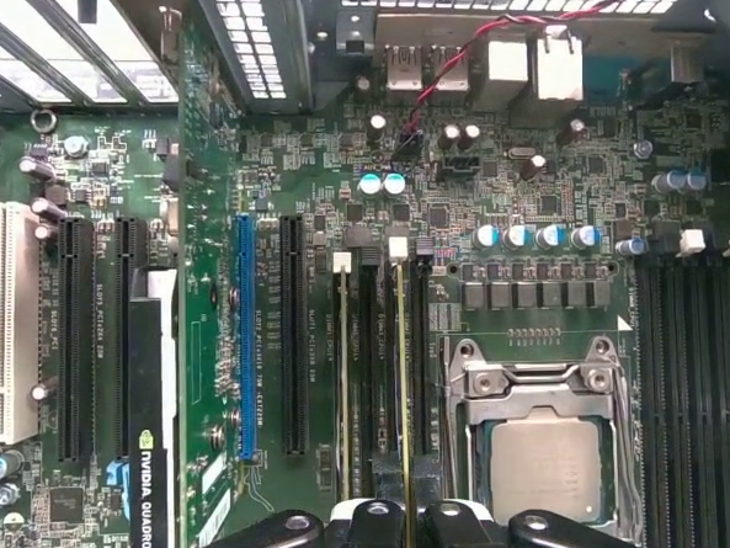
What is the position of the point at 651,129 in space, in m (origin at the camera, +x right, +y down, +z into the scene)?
(0.121, -0.061, 0.204)

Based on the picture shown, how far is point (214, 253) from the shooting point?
0.145 m

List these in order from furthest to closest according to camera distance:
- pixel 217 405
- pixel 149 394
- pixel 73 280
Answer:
pixel 73 280 → pixel 217 405 → pixel 149 394

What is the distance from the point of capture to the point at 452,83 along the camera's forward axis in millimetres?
183

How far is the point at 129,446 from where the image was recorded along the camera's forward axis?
118 millimetres

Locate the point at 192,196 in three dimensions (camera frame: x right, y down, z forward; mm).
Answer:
(-44, -20, 127)

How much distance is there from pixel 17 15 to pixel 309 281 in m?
0.117

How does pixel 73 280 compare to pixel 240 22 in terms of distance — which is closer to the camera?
pixel 240 22

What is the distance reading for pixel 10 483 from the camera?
18.1 centimetres

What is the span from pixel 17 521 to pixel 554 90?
253mm

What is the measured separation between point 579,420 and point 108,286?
19.0 centimetres

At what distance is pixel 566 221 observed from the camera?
199mm

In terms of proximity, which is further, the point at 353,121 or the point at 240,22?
the point at 353,121

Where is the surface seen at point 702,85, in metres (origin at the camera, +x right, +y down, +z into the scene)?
(0.143, -0.080, 0.205)

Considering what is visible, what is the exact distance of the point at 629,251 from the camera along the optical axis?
192mm

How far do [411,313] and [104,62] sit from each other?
0.443ft

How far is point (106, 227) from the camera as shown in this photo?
0.622 feet

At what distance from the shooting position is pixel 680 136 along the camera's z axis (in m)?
0.204

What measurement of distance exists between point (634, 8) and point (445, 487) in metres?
0.184

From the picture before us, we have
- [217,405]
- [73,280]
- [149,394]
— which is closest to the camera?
[149,394]

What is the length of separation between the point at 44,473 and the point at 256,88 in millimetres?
164

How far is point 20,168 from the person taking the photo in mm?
190

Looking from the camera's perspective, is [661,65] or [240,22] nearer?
[240,22]
